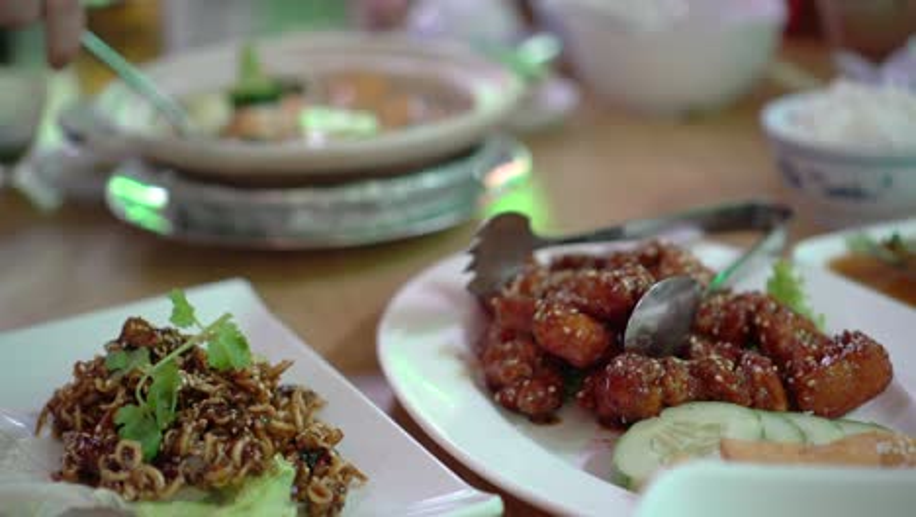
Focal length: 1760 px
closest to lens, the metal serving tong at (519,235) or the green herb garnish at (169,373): green herb garnish
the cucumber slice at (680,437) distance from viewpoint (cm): 72.9
